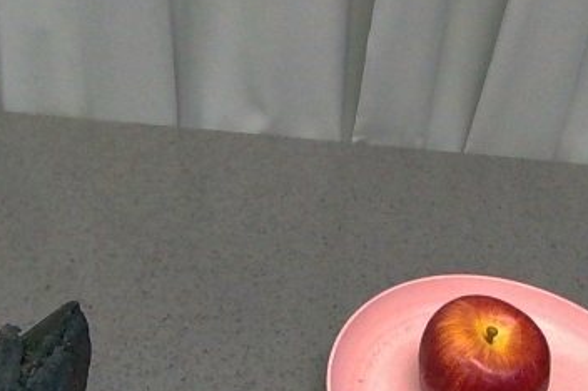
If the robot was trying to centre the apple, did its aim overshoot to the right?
No.

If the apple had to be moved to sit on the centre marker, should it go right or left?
Left.

